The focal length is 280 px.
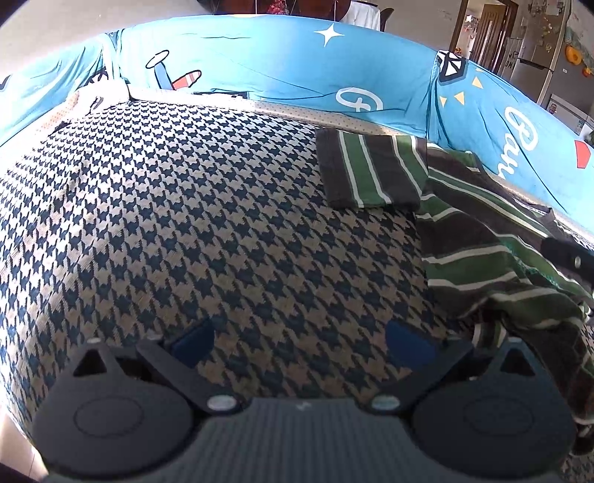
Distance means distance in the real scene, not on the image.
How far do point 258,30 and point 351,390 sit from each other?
53.6cm

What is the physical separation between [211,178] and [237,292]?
148 millimetres

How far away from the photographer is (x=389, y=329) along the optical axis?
12.9 centimetres

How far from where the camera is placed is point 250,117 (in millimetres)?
388

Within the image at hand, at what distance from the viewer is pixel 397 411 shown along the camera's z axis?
0.057 meters

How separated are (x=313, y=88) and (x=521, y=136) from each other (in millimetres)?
377

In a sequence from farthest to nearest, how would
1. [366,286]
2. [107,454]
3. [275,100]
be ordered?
[275,100] → [366,286] → [107,454]

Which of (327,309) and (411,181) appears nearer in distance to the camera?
(327,309)

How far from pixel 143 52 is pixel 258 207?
1.684 ft

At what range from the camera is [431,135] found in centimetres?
38.5

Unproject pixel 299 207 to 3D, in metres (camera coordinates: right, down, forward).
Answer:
(-0.003, -0.048, 0.268)

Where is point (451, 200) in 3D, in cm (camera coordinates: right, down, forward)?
(17.9, -6.7, 29.7)

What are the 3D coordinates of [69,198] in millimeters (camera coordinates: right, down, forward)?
(-272, -67, 232)

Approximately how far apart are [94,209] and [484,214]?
459 millimetres

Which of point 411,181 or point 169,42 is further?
point 169,42

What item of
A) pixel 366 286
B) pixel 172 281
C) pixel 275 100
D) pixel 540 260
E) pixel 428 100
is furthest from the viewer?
pixel 275 100

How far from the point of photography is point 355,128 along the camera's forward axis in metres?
0.394

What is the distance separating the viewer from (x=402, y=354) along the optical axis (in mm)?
116

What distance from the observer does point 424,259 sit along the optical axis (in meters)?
0.239

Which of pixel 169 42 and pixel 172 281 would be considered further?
pixel 169 42

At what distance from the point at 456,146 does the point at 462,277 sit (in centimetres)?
28.8

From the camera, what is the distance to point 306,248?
239 millimetres

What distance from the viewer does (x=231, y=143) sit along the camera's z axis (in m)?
0.333
